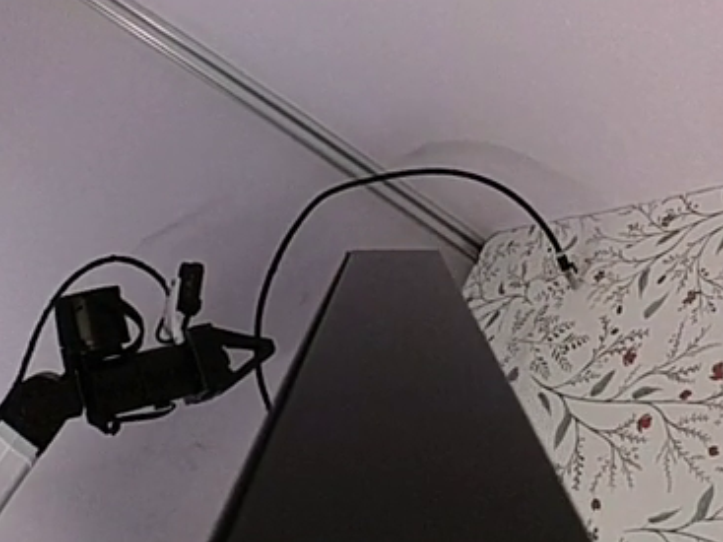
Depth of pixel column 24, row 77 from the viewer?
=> That's 31 in.
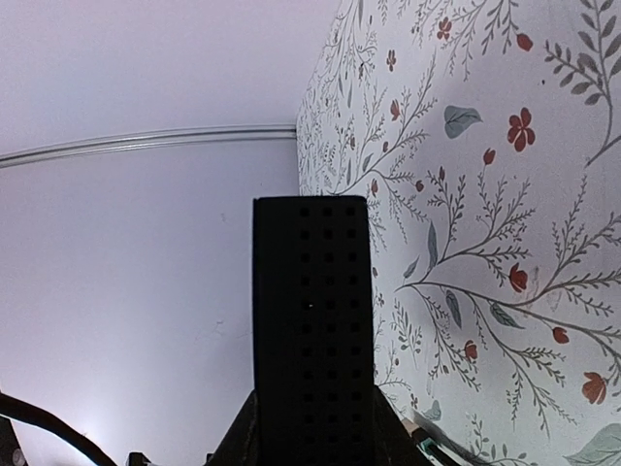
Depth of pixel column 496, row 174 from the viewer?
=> That's 5 in.
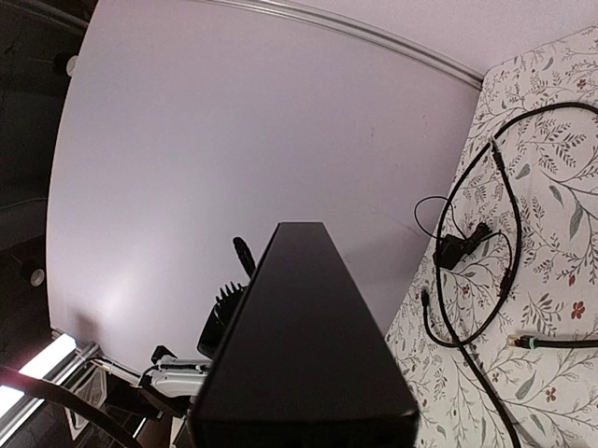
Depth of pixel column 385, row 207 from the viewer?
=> That's 26 in.
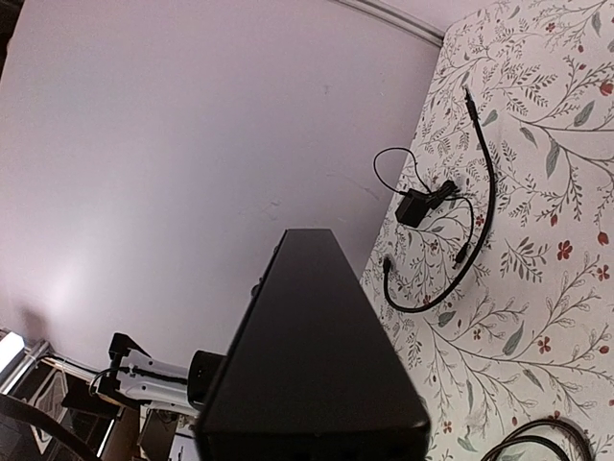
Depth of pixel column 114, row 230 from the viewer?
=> That's 24 in.
